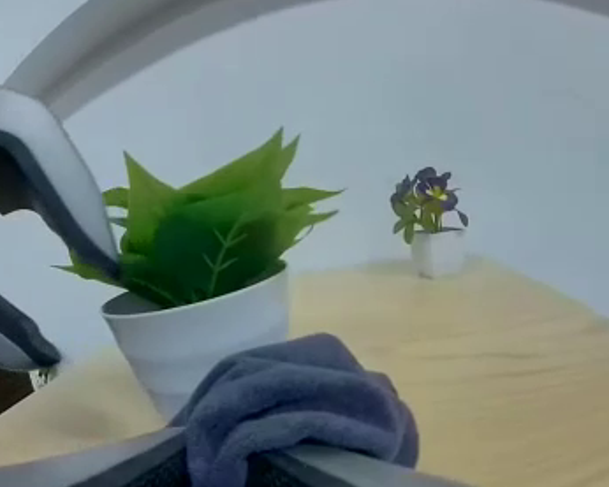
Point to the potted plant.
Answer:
(196, 322)

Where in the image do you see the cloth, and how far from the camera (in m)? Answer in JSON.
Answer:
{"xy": [300, 392], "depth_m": 0.086}

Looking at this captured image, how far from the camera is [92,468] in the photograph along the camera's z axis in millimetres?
39

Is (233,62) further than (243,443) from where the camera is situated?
Yes

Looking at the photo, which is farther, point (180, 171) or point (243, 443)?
point (180, 171)

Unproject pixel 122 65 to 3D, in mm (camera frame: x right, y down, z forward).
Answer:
(-423, -489, 543)

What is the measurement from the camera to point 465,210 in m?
0.533

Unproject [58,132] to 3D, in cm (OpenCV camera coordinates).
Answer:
(-9.9, -5.5, 8.2)

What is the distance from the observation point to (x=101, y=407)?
0.510 ft

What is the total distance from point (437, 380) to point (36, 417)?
1.138 ft

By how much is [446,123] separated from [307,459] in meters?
0.609

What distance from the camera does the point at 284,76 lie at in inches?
20.83

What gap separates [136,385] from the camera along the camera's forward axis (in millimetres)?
190

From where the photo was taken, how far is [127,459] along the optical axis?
4.9cm

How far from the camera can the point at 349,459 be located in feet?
0.221

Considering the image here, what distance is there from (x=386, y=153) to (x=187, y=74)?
1.499 ft

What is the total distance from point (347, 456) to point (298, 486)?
2.1 centimetres

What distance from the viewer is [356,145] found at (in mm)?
535

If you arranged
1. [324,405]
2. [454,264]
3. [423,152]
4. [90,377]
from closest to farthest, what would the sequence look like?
[324,405], [90,377], [454,264], [423,152]
